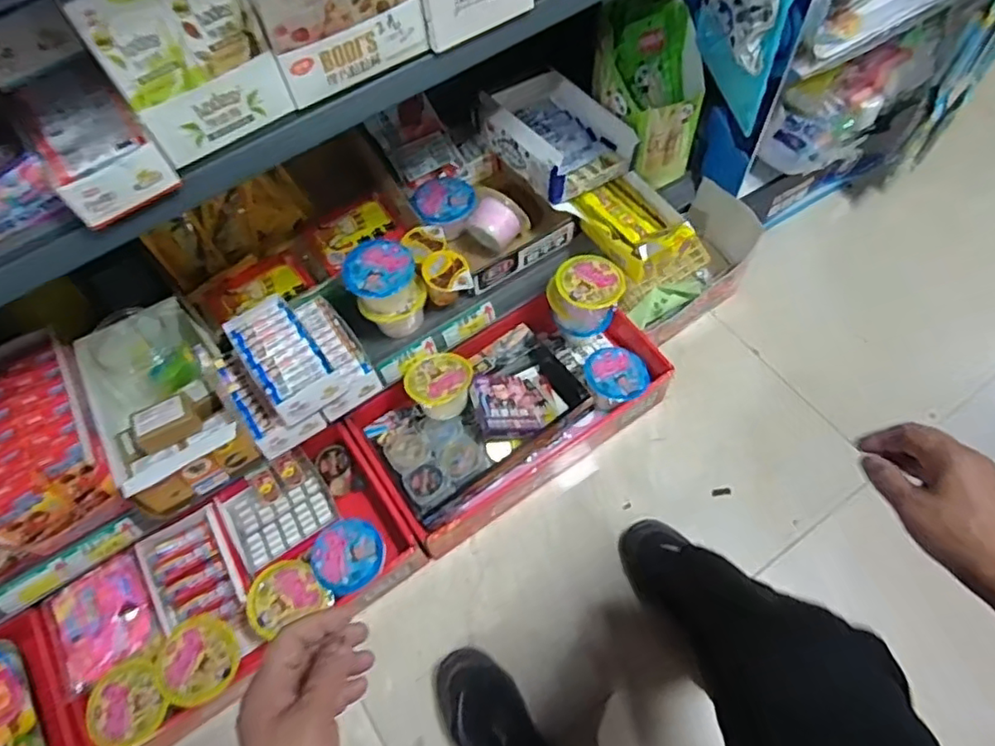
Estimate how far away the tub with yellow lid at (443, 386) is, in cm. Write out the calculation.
Edges: (402, 378), (473, 378)
Actual size: about 10.2 cm
Size in the image = 473 - 402 = 71 px
Focal length: about 620 px
Depth = focal length * actual size / size in the image = 620 * 10.2 / 71 = 89.1 cm
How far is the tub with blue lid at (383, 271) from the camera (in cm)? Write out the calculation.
Edges: (340, 276), (416, 276)
Actual size: about 10.2 cm
Size in the image = 416 - 340 = 76 px
Depth = focal length * actual size / size in the image = 620 * 10.2 / 76 = 83.2 cm
